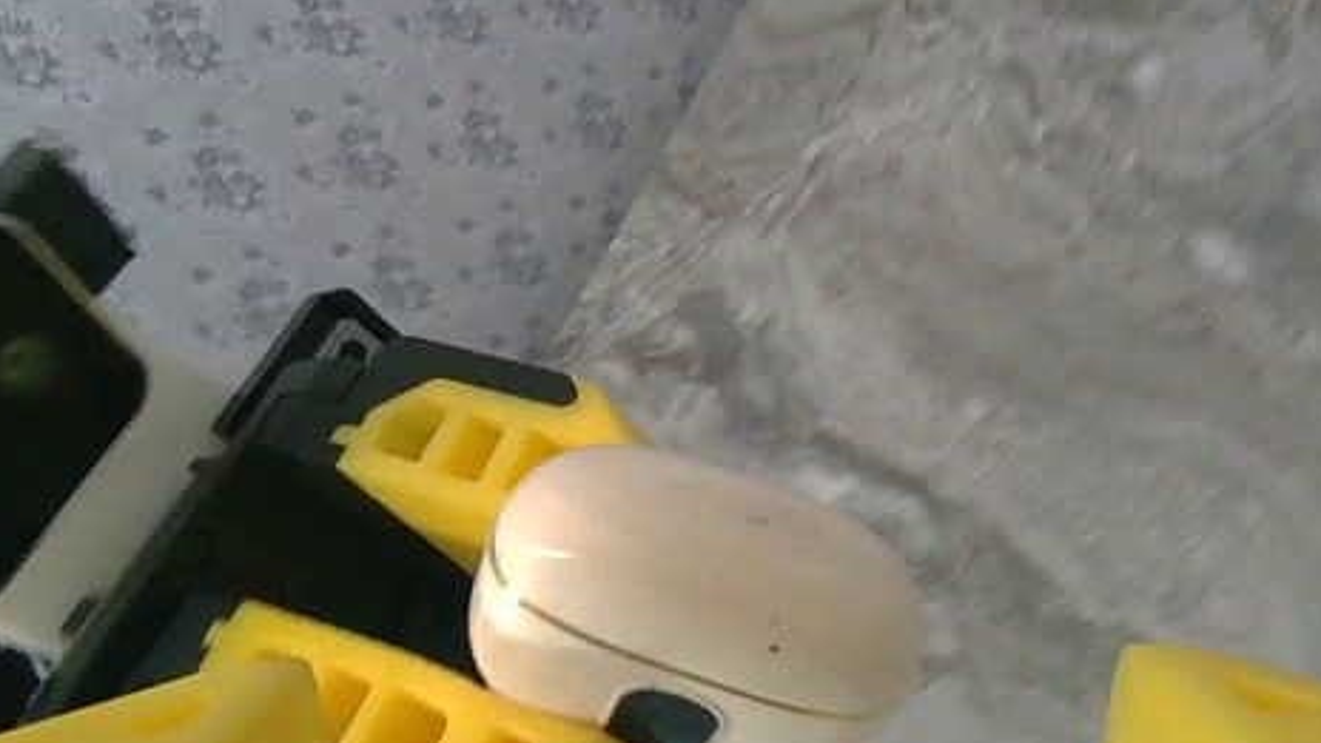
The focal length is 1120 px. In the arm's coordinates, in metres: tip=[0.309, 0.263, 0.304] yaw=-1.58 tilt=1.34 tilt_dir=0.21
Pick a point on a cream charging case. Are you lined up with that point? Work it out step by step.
Cream charging case: pixel (684, 604)
Going straight down, the gripper lands: below the image
Offset right in the image ≈ -0.018 m
Offset up in the image ≈ 0.023 m
Image right, in the arm's axes = (cos(yaw), sin(yaw)) = (cos(-1.58), sin(-1.58)) = (-0.009, -1.000)
Image up, in the arm's axes = (-sin(yaw), cos(yaw)) = (1.000, -0.009)
Move = offset right × image right + offset up × image up = -0.018 × (-0.009, -1.000) + 0.023 × (1.000, -0.009) = (0.023, 0.018) m
Target = tip + move = (0.309, 0.263) + (0.023, 0.018) = (0.332, 0.281) m
Length of the move = √(0.023² + 0.018²) = 0.029 m
Lined up (within 0.02 m)? 0.029 ≥ 0.02, so no
